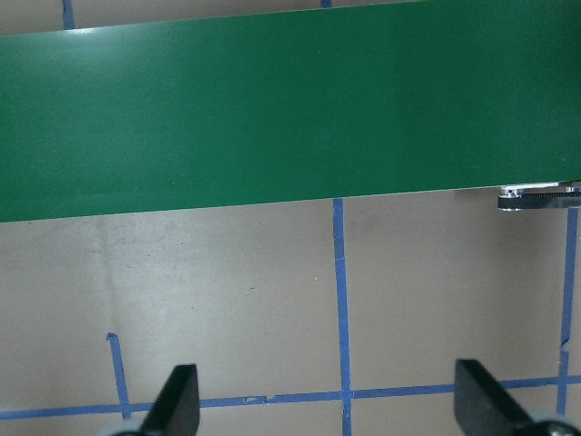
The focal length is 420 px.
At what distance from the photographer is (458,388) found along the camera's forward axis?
0.462ft

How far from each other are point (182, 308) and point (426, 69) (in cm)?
32.7

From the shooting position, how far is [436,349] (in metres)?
0.452

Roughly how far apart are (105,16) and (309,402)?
1.451ft

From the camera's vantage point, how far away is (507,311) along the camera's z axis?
44.4 centimetres

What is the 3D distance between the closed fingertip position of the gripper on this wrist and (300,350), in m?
0.305

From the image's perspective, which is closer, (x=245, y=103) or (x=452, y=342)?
(x=245, y=103)

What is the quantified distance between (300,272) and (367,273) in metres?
0.069

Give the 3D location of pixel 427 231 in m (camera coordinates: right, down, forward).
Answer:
(0.137, 0.013, 0.429)

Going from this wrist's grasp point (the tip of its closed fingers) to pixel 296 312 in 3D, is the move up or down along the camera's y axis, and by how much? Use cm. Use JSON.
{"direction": "down", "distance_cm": 4.2}

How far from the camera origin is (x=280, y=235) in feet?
1.413

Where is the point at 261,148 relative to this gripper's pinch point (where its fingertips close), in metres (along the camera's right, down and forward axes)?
(-0.037, -0.115, 0.186)

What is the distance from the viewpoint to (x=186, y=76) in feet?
1.111

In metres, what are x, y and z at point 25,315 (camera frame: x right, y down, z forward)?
(-0.284, 0.104, 0.447)

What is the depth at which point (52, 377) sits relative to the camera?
18.12 inches

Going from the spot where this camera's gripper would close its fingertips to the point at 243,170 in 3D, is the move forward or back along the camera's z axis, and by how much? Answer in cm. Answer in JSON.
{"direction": "forward", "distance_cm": 18.9}

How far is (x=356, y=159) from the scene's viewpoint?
0.345 metres

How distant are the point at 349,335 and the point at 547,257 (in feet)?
0.722

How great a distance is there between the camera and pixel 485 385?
4.88 inches

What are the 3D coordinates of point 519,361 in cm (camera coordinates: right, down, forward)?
(24.5, 15.5, 45.4)

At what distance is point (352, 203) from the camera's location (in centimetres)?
42.4

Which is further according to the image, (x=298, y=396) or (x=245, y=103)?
(x=298, y=396)

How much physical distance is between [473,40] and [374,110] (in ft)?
0.300

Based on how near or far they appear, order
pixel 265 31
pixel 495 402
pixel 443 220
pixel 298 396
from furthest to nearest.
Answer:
pixel 298 396
pixel 443 220
pixel 265 31
pixel 495 402

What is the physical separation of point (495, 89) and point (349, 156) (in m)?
0.126

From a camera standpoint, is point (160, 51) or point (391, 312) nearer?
point (160, 51)

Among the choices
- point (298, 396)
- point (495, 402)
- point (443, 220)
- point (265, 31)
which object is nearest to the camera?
point (495, 402)
